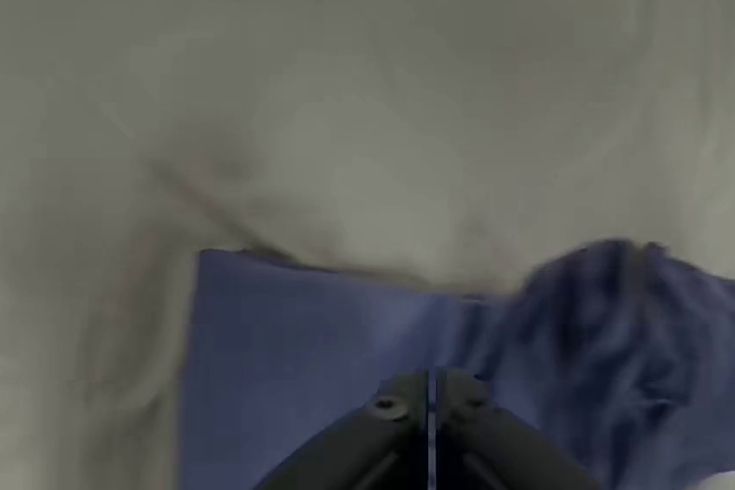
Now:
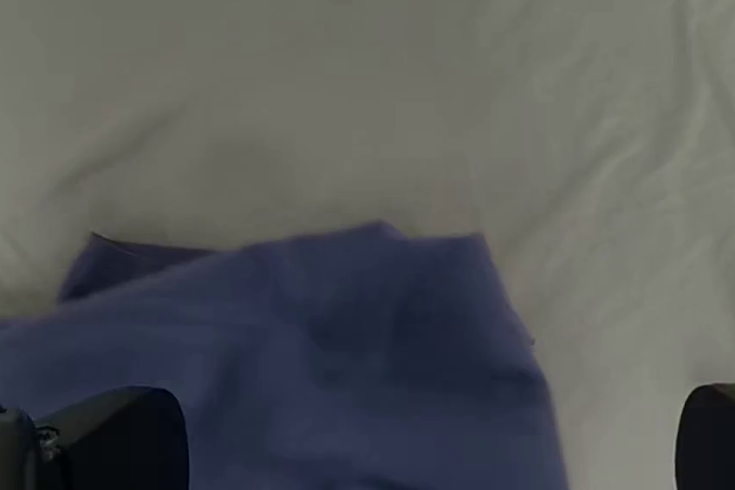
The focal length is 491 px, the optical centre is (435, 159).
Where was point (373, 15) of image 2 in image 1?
[650, 134]
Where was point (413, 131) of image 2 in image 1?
[675, 213]
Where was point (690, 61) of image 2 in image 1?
out of view
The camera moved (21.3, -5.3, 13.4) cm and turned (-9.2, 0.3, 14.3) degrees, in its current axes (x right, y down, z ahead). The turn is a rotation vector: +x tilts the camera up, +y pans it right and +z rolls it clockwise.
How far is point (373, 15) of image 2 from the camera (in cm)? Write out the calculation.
Same point in image 1: (650, 134)
Lens distortion: too large to triangulate
Depth by eye ≈ 28.3 cm
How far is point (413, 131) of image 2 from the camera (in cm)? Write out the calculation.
Same point in image 1: (675, 213)
Lens distortion: too large to triangulate
Depth by eye ≈ 25.6 cm
